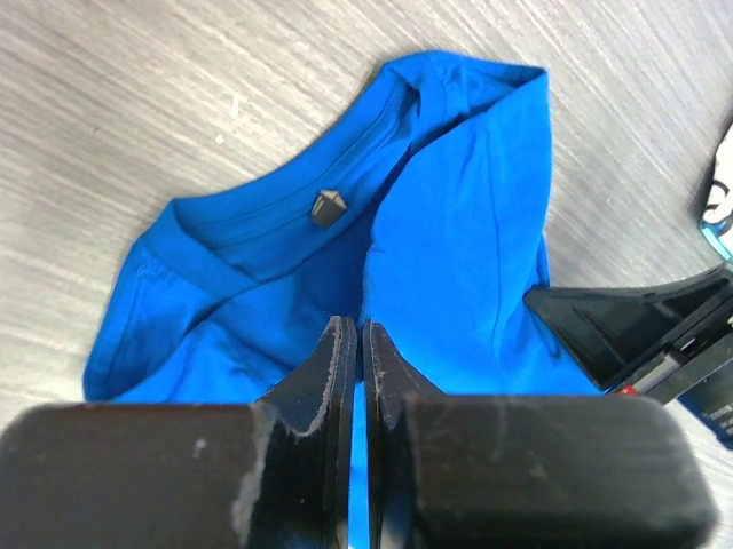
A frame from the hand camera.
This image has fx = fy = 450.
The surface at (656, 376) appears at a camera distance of 25 centimeters.
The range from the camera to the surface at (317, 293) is 23 centimeters.
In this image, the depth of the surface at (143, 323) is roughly 20 centimeters.
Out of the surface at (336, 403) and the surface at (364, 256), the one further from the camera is the surface at (364, 256).
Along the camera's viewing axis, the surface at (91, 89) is 18 centimeters out.
